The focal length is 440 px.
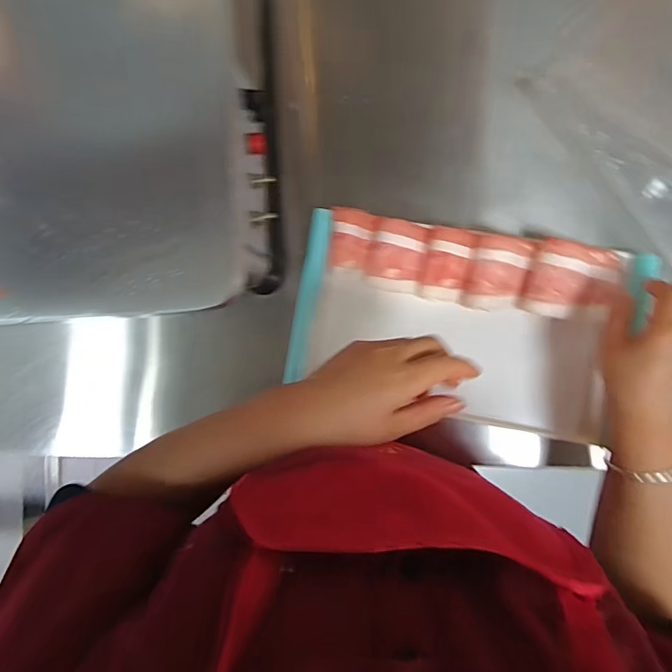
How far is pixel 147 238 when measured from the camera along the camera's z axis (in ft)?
0.924

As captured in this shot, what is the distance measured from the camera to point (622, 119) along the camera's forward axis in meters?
0.434

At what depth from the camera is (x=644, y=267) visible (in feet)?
1.419

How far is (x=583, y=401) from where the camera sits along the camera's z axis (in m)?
0.446

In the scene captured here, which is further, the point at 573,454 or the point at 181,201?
the point at 573,454

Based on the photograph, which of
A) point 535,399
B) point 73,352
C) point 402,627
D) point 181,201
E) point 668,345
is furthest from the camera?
point 73,352

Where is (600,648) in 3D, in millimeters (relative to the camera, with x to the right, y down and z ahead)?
(126, 149, 210)

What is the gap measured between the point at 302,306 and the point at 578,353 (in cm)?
28.8

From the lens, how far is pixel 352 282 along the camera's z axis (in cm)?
47.4

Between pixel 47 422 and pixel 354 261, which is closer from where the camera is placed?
pixel 354 261

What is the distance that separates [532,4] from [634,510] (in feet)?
3.359

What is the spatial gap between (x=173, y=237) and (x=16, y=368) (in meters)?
1.732

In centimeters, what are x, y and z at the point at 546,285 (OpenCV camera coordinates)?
(20.4, -4.9, 42.8)

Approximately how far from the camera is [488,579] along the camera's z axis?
0.237 meters

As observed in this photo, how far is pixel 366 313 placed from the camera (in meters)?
0.475

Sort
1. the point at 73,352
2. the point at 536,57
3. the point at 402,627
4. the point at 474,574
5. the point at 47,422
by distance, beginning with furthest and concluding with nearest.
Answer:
the point at 73,352 > the point at 47,422 > the point at 536,57 > the point at 474,574 > the point at 402,627

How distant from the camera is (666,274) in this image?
0.435 meters

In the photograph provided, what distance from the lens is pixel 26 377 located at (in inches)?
64.93

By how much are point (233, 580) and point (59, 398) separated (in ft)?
6.225

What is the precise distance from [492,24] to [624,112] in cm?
72.9

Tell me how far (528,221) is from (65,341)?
1.859 meters

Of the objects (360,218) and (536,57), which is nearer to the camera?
(360,218)

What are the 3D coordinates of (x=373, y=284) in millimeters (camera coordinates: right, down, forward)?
(40, -54, 469)
